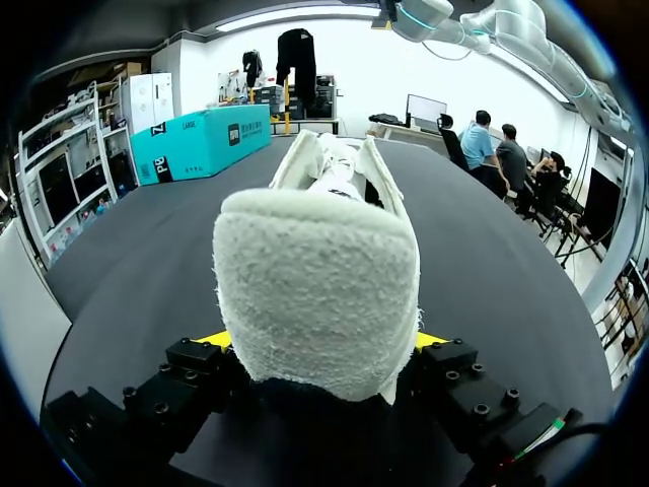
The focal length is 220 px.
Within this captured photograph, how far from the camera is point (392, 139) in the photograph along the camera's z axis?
2379mm

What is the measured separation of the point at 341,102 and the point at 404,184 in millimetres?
2873

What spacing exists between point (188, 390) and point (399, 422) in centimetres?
10.9

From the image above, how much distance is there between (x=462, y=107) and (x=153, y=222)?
12.113 feet

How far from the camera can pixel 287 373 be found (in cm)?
5.7

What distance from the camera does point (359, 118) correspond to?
2.62 m

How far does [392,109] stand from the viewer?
245.6 cm

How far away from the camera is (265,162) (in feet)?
1.59

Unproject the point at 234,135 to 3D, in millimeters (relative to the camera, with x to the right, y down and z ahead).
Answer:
(-229, -294, 468)

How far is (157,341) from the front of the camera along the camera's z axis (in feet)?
0.38

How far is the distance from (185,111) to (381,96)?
297.4 cm

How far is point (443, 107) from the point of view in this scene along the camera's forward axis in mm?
2225

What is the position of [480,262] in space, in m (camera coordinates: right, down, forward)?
(0.182, 0.016, 0.199)

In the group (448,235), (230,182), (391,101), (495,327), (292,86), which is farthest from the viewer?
(391,101)

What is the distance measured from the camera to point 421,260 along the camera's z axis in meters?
0.20

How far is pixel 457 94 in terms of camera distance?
2.08m

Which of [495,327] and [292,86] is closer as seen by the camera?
[495,327]

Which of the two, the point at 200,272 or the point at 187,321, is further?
the point at 200,272

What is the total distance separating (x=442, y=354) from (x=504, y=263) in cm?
23.1

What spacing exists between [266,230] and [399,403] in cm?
11.5

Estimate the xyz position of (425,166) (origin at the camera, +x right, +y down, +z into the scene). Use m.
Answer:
(0.287, -0.229, 0.520)

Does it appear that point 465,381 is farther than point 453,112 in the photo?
No

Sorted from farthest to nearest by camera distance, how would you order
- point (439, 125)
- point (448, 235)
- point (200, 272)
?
point (439, 125), point (448, 235), point (200, 272)
